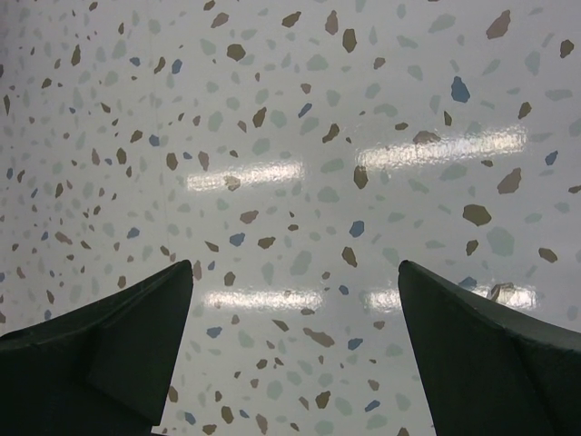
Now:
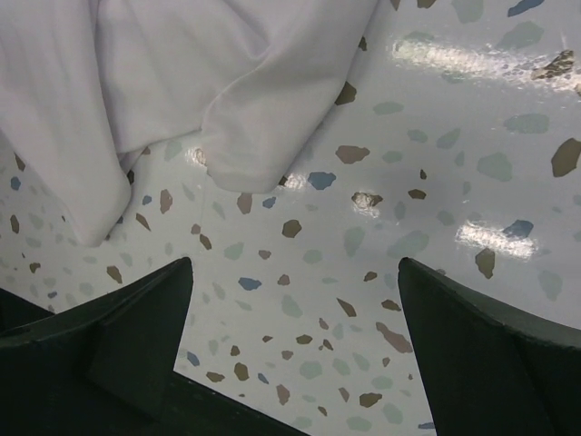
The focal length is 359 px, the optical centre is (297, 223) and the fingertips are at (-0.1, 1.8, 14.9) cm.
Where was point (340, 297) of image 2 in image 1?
[274, 318]
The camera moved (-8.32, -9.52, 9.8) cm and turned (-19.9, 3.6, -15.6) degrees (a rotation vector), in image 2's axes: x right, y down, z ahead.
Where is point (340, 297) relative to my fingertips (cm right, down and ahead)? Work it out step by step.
In image 1: (274, 318)
Lens distortion: small
Without the rotation = (274, 318) rotated by (19.9, -3.6, 15.6) degrees = (245, 180)
Parallax in y = 180 - 297 = -117 px
Pixels from centre = 180 - 223 = -43 px
Depth = (focal length * move down - pixels from centre * move ahead) / parallax = (359 * (-9.52) - (-43) * 9.8) / (-117) = (-3417.68 - (-421.4)) / (-117) = -2996.28 / (-117) = 25.6 cm
Right of the camera = (x - centre x) * depth / focal length = (340 - 297) * 25.6 / 359 = 3.1 cm
Down from the camera = (y - centre y) * depth / focal length = (297 - 223) * 25.6 / 359 = 5.3 cm
From the fingertips = (right, down, depth) - fingertips = (3.1, 5.3, 25.6) - (-0.1, 1.8, 14.9) = (3.2, 3.5, 10.7) cm
Between the fingers? no
